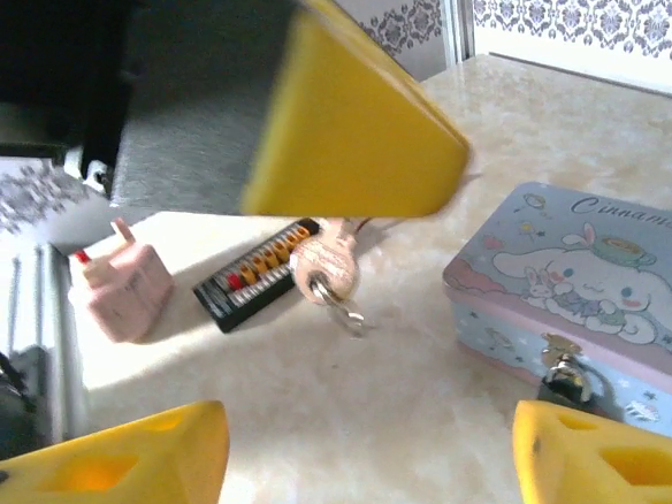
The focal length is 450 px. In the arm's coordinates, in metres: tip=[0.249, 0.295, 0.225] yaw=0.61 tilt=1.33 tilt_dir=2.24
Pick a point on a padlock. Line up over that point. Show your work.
Padlock: at (566, 378)
Spot straight below the gripper: below the image
Gap right in the image: about 0.086 m
Gap up in the image: about 0.114 m
Image right, in the arm's axes = (cos(yaw), sin(yaw)) = (cos(0.61), sin(0.61)) = (0.820, 0.573)
Image up, in the arm's axes = (-sin(yaw), cos(yaw)) = (-0.573, 0.820)
Move = gap right * image right + gap up * image up = 0.086 * (0.820, 0.573) + 0.114 * (-0.573, 0.820) = (0.005, 0.143) m
Goal = tip + move = (0.249, 0.295) + (0.005, 0.143) = (0.254, 0.438) m
Length of the move = sqrt(0.005^2 + 0.143^2) = 0.143 m
Lined up before moving (within 0.02 m)? 0.143 >= 0.02, so no
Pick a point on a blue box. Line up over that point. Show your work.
Blue box: at (598, 283)
Spot straight below the gripper: below the image
Gap right in the image: about 0.115 m
Gap up in the image: about 0.150 m
Image right, in the arm's axes = (cos(yaw), sin(yaw)) = (cos(0.61), sin(0.61)) = (0.820, 0.573)
Image up, in the arm's axes = (-sin(yaw), cos(yaw)) = (-0.573, 0.820)
Move = gap right * image right + gap up * image up = 0.115 * (0.820, 0.573) + 0.150 * (-0.573, 0.820) = (0.008, 0.189) m
Goal = tip + move = (0.249, 0.295) + (0.008, 0.189) = (0.257, 0.484) m
Length of the move = sqrt(0.008^2 + 0.189^2) = 0.189 m
Lined up before moving (within 0.02 m)? 0.189 >= 0.02, so no
